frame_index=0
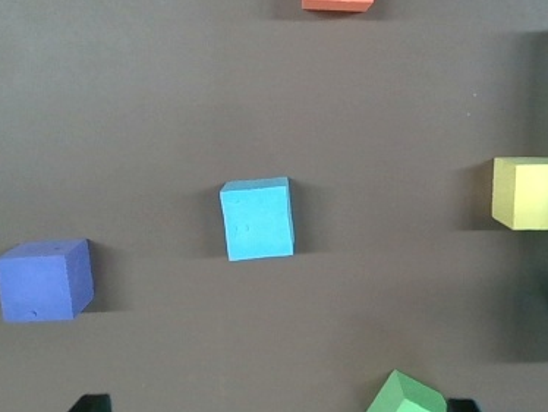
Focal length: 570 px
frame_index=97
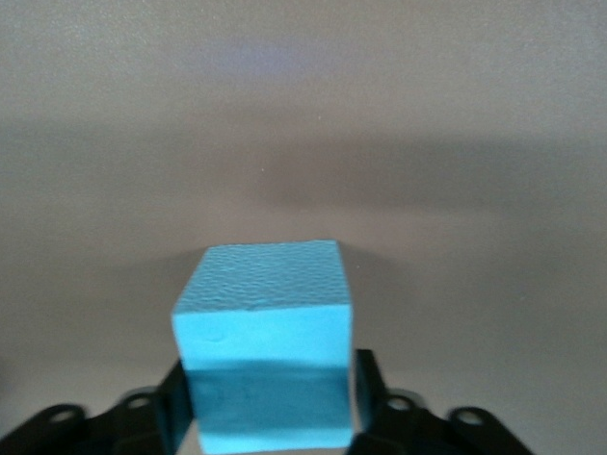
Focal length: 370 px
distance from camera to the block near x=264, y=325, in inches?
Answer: 4.7 inches
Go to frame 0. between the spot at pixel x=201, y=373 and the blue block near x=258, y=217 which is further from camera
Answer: the spot at pixel x=201, y=373
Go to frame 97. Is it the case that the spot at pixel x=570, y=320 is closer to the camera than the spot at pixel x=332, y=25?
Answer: no
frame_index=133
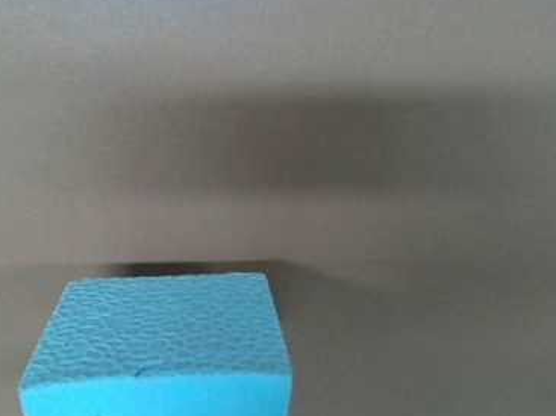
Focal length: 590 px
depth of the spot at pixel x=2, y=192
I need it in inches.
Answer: 7.5 inches
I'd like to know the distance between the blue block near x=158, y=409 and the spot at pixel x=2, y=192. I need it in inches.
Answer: 4.2 inches
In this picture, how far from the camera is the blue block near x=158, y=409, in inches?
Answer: 4.8 inches
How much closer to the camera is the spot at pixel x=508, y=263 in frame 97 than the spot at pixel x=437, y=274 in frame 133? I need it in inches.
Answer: 1.2 inches
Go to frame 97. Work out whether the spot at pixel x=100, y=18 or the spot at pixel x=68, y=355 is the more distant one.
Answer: the spot at pixel x=68, y=355
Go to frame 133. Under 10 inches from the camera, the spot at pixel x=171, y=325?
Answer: yes
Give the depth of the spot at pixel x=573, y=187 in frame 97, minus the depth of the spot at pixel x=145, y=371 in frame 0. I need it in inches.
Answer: -16.8 inches
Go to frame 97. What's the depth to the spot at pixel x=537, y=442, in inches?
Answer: 8.5 inches
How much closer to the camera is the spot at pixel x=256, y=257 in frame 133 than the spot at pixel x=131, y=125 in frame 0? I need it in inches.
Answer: 13.5 inches
